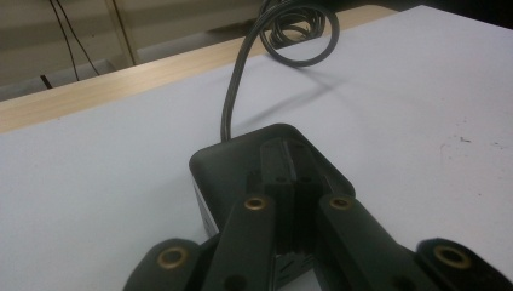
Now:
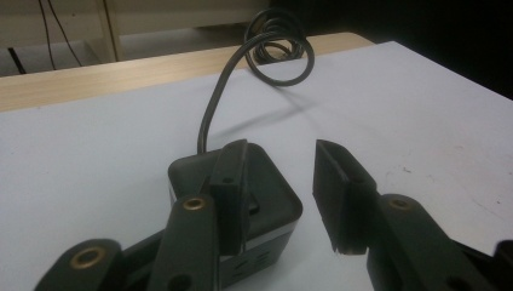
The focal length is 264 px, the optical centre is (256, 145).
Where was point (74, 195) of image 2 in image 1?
[98, 203]
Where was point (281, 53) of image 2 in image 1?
[299, 35]
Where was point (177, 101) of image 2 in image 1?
[195, 95]
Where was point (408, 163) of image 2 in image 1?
[464, 131]
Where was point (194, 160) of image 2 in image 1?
[218, 149]
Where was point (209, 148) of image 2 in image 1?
[234, 135]
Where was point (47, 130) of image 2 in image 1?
[67, 139]
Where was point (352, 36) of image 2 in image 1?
[373, 8]
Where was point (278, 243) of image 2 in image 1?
hidden
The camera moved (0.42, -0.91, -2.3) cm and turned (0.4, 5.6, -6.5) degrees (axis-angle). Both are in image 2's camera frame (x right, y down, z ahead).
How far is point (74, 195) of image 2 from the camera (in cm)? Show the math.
Match in image 1: (98, 203)
Lens distortion: small
With the camera's turn undone = (98, 203) rotated by (-0.4, -5.6, 6.5) degrees = (54, 188)
Disparity in x = 54 - 74 = -20 px
Pixels from centre = 54 - 256 = -202 px
Depth = (focal length * move right - pixels from centre * move ahead) / disparity = (264 * 0.42 - (-202) * (-2.3)) / (-20) = (110.88 - 464.6) / (-20) = -353.72 / (-20) = 17.7 cm
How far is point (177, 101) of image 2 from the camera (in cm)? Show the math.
Match in image 1: (195, 95)
Lens distortion: small
With the camera's turn undone = (195, 95) rotated by (-0.4, -5.6, 6.5) degrees = (173, 87)
Disparity in y = 87 - 101 = -14 px
Pixels from centre = 87 - 145 = -58 px
Depth = (focal length * move down - pixels from centre * move ahead) / disparity = (264 * (-0.91) - (-58) * (-2.3)) / (-14) = (-240.24 - 133.4) / (-14) = -373.64 / (-14) = 26.7 cm
